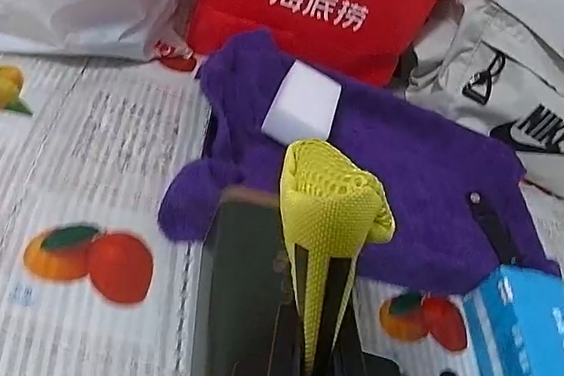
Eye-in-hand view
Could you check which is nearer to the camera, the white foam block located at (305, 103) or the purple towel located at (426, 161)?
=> The white foam block
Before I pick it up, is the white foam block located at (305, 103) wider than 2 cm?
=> Yes
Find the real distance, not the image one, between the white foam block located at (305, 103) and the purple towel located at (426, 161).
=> Approximately 16.9 cm
